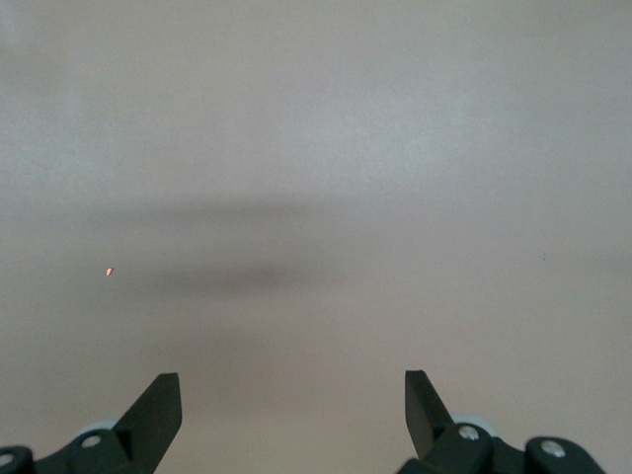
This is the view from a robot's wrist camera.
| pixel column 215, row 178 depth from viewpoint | 549 millimetres |
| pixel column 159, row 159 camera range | 545 millimetres |
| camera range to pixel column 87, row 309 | 588 millimetres |
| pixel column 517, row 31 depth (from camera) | 508 millimetres |
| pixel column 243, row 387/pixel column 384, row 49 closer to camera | Pixel column 384, row 49 |
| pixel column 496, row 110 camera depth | 527 millimetres |
